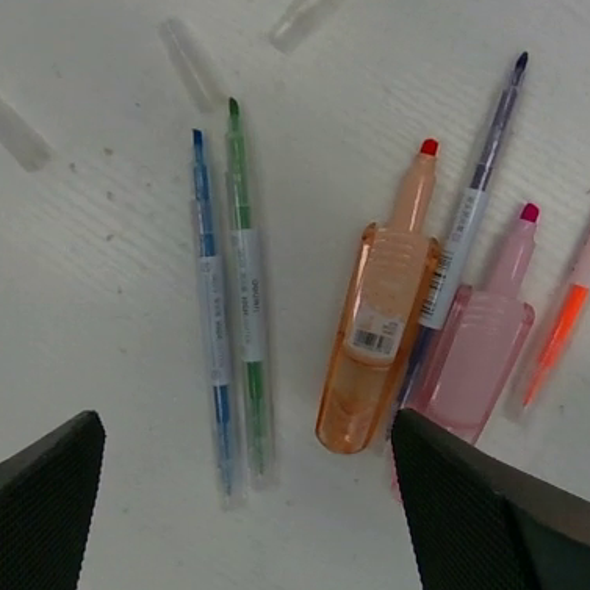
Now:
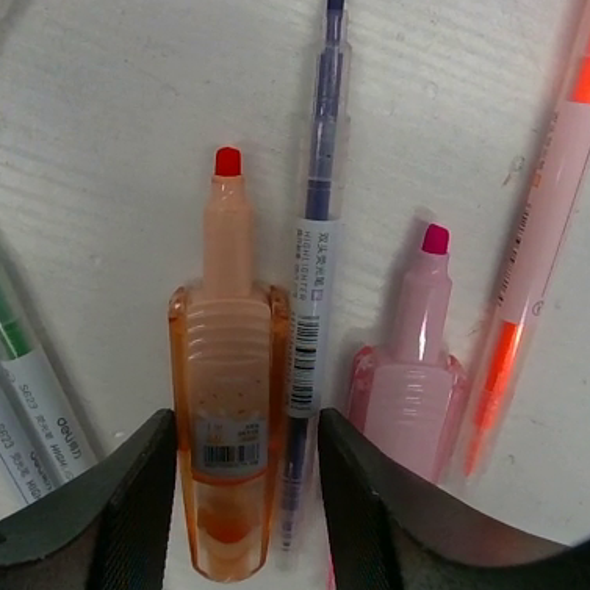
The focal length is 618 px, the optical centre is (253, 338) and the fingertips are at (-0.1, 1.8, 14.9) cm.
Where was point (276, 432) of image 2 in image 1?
[407, 335]
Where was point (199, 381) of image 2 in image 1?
[369, 279]
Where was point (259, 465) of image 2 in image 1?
[389, 356]
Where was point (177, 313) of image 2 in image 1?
[369, 233]
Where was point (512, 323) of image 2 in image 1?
[578, 285]
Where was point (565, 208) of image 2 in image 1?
out of view
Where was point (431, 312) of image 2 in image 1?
[518, 262]
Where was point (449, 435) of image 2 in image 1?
[515, 360]
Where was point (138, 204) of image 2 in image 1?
[354, 159]
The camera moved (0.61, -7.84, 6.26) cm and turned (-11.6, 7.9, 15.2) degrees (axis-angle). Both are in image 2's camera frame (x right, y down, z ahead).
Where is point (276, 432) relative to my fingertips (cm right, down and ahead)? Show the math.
In image 1: (407, 335)
Lens distortion: small
Without the rotation = (407, 335) rotated by (11.6, -7.9, -15.2) degrees = (300, 181)
Shift in y = 181 - 432 = -251 px
Pixels from centre = 181 - 338 = -157 px
Depth = (focal length * move down - pixels from centre * move ahead) / shift = (618 * (-7.84) - (-157) * 6.26) / (-251) = (-4845.12 - (-982.82)) / (-251) = -3862.3 / (-251) = 15.4 cm
Right of the camera = (x - centre x) * depth / focal length = (276 - 253) * 15.4 / 618 = 0.6 cm
Down from the camera = (y - centre y) * depth / focal length = (432 - 338) * 15.4 / 618 = 2.3 cm
Offset = (right, down, depth) - fingertips = (0.6, 2.3, 15.4) - (-0.1, 1.8, 14.9) = (0.7, 0.5, 0.5) cm
If I closed now, would that point be between the fingertips? yes
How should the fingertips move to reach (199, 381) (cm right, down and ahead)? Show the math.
In image 1: (369, 279)
Lens distortion: small
Without the rotation = (369, 279) rotated by (11.6, -7.9, -15.2) degrees = (249, 133)
Shift in y = 133 - 381 = -248 px
Pixels from centre = 133 - 338 = -205 px
Depth = (focal length * move down - pixels from centre * move ahead) / shift = (618 * (-7.84) - (-205) * 6.26) / (-248) = (-4845.12 - (-1283.3)) / (-248) = -3561.82 / (-248) = 14.4 cm
Right of the camera = (x - centre x) * depth / focal length = (199 - 253) * 14.4 / 618 = -1.3 cm
Down from the camera = (y - centre y) * depth / focal length = (381 - 338) * 14.4 / 618 = 1.0 cm
Offset = (right, down, depth) - fingertips = (-1.3, 1.0, 14.4) - (-0.1, 1.8, 14.9) = (-1.2, -0.8, -0.5) cm
If I closed now, would that point be between the fingertips? yes
